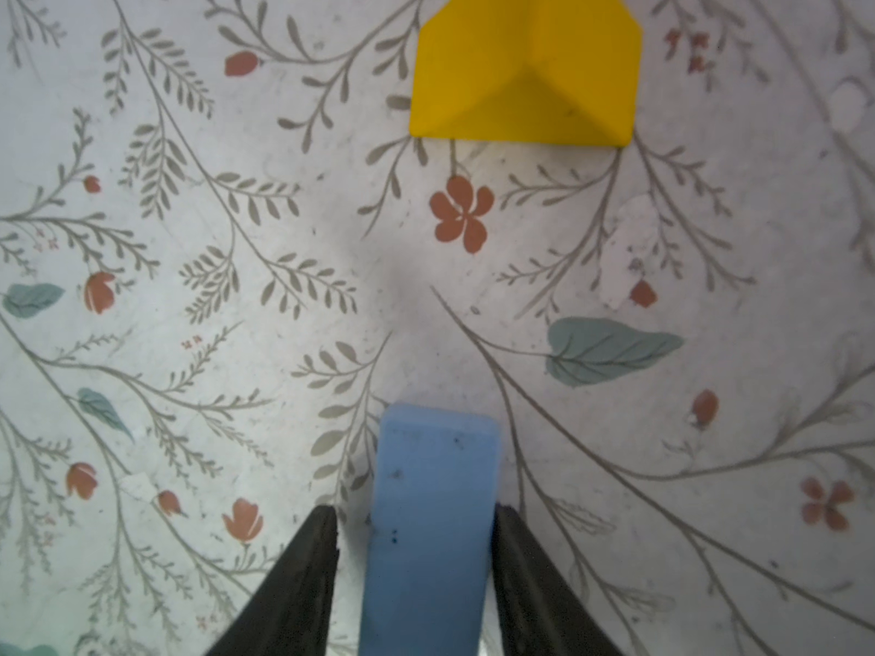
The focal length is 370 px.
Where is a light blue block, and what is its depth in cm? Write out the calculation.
Position in the image: (437, 447)
Endpoints: (371, 529), (490, 540)
Size in pixels = √((490 - 371)² + (540 - 529)²) = 120 px
True size ≈ 2.8 cm
Depth = focal length × true size / size in pixels = 370 × 2.8 / 120 = 8.6 cm
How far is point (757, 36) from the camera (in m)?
0.090
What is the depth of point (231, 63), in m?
0.111
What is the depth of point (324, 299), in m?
0.106
